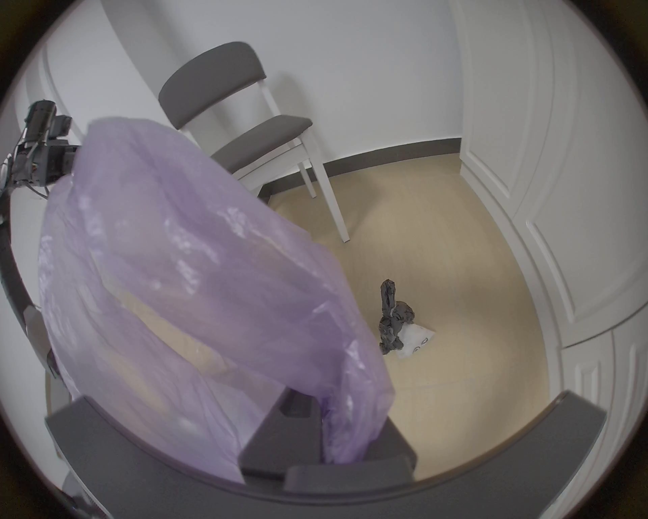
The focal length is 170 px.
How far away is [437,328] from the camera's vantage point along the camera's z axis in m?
0.401

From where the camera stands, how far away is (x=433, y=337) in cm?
39.4

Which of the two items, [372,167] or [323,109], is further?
[372,167]

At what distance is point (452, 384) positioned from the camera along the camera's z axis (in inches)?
12.39

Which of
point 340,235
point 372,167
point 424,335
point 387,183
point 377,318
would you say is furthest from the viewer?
point 372,167

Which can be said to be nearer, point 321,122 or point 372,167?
point 321,122

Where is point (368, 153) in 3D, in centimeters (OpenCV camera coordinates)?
(23.3, -55.6, 81.9)

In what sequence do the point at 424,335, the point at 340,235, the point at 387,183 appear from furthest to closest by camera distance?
the point at 387,183 → the point at 340,235 → the point at 424,335

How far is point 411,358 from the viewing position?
38.8 centimetres

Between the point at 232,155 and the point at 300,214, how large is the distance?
1.650ft

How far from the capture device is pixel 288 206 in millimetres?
919

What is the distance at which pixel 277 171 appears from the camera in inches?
15.36

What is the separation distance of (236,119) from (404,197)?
2.903 ft

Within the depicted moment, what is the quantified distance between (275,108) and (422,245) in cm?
74.4

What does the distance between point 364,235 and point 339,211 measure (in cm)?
15.9

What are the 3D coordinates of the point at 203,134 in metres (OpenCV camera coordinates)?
(-0.510, -0.531, 0.551)

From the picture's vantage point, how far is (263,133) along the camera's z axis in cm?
37.5

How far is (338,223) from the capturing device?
23.08 inches

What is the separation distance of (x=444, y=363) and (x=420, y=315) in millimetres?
145

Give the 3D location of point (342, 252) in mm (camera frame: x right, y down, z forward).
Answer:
(68, -28, 642)

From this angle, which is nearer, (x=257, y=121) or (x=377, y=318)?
(x=377, y=318)

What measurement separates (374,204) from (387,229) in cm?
15.4

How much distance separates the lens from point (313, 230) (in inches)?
29.87
